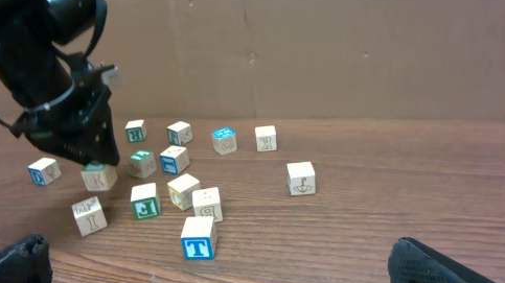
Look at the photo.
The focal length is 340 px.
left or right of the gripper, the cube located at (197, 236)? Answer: Left.
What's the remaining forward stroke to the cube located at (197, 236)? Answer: 18.6 cm.
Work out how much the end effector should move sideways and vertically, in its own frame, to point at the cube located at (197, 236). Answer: 3.1 cm left; 16.2 cm down.
